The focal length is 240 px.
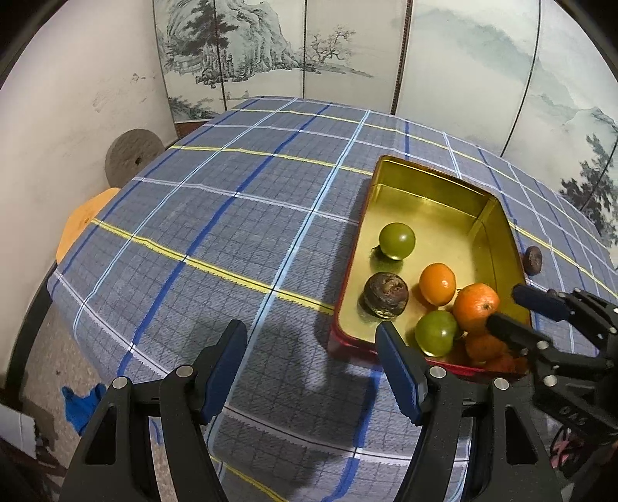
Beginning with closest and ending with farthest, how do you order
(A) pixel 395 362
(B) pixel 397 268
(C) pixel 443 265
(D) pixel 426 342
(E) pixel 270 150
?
(A) pixel 395 362
(D) pixel 426 342
(C) pixel 443 265
(B) pixel 397 268
(E) pixel 270 150

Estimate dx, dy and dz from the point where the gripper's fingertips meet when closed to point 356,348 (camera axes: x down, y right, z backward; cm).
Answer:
(1.9, 2.9, -0.7)

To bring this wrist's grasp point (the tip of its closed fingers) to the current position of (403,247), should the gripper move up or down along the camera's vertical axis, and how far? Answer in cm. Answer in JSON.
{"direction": "up", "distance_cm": 4.8}

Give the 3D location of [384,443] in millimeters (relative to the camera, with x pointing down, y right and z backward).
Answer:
(134, 55, -130)

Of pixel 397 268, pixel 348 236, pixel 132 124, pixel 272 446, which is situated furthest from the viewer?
pixel 132 124

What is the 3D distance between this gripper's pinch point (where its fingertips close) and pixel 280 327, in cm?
6.4

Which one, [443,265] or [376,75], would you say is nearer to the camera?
[443,265]

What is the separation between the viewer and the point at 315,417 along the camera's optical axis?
144mm

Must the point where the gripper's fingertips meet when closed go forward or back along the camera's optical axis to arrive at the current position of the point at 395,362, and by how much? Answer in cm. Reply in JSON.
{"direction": "back", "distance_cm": 4.5}

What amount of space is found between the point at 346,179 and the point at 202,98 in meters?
1.39

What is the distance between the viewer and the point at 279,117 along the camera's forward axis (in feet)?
1.50

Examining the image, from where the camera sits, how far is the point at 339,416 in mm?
145

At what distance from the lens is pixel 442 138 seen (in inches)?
17.91

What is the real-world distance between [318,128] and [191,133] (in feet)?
0.91

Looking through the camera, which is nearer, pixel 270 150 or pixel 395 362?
pixel 395 362

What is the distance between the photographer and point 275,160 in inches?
13.26

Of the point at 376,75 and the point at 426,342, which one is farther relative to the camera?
the point at 376,75

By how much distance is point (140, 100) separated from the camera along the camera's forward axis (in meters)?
0.97

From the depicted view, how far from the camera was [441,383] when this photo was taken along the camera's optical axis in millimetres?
65

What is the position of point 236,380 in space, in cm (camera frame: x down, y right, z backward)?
(9.1, -5.6, -15.8)

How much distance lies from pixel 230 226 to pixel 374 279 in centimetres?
16.5

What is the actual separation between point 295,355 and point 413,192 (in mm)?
252

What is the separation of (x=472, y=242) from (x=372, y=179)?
155 millimetres

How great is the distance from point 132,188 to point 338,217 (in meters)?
0.34

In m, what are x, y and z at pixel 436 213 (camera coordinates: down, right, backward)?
(-0.062, 0.166, -0.274)

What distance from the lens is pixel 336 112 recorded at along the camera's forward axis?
0.49 meters

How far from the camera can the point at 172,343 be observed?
0.17m
